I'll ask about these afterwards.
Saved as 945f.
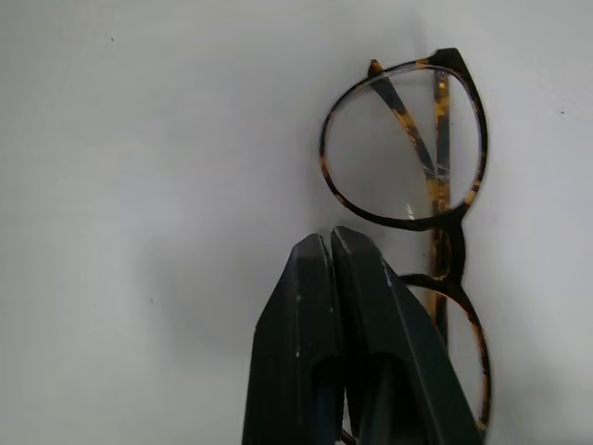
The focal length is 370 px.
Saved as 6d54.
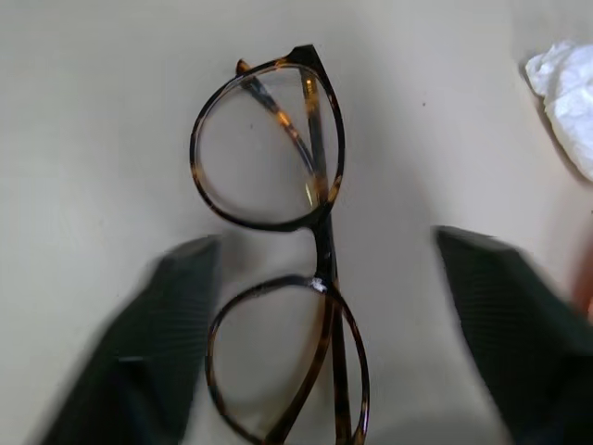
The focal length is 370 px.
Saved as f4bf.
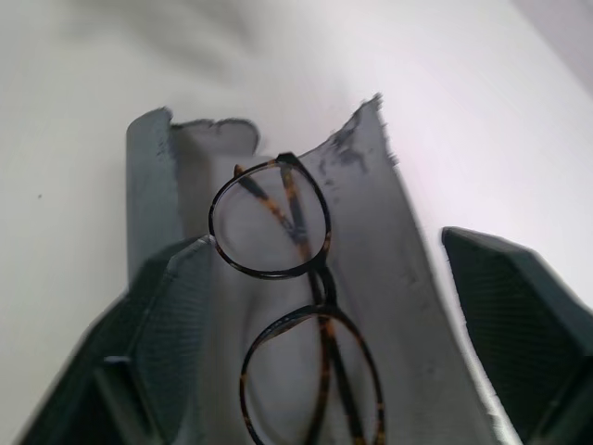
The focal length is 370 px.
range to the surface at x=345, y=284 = 16.2 cm
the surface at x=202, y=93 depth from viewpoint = 19.8 cm
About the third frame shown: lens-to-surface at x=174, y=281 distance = 7.1 cm
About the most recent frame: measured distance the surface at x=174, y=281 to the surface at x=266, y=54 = 19.9 cm
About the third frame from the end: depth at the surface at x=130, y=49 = 10.5 cm
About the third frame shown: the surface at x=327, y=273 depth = 16.4 cm
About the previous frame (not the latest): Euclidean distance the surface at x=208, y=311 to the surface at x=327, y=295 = 5.0 cm
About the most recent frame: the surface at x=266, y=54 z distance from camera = 23.1 cm
